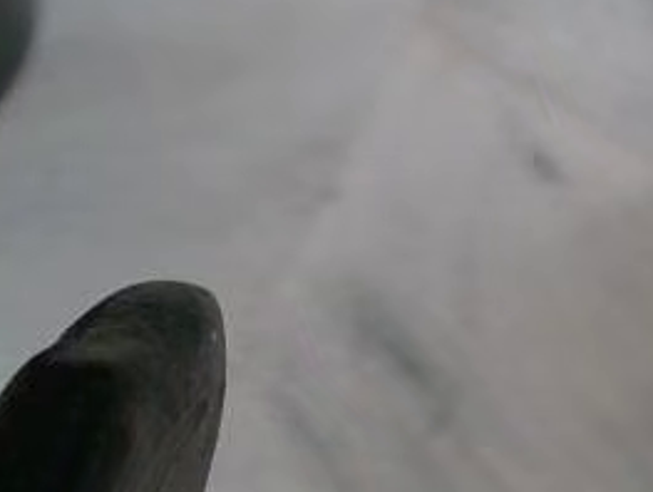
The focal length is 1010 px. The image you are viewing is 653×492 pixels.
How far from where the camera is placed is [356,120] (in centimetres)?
71.3

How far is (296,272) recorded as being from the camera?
27.39 inches

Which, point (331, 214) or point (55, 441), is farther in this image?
point (331, 214)

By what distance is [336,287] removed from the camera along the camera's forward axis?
0.69m

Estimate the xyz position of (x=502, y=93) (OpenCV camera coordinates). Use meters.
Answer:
(0.127, -0.110, 0.720)

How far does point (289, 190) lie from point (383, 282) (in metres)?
0.09

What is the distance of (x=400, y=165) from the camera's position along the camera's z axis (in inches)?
27.93

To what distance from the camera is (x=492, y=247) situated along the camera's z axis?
2.311 feet

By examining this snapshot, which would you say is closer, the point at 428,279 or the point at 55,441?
the point at 55,441

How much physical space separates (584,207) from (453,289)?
0.11 metres

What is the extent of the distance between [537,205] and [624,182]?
0.221 feet

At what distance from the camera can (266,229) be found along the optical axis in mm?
700

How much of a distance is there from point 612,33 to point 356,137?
0.679ft

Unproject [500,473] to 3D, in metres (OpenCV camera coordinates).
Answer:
(0.118, 0.153, 0.680)

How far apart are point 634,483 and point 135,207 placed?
391 mm

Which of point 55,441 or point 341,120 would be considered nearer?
point 55,441

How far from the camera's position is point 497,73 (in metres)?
0.72

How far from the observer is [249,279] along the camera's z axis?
69.4 cm

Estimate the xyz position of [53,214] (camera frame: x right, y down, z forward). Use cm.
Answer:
(-18.6, -2.2, 69.9)

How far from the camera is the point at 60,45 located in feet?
2.36

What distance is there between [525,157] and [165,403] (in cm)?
66.0
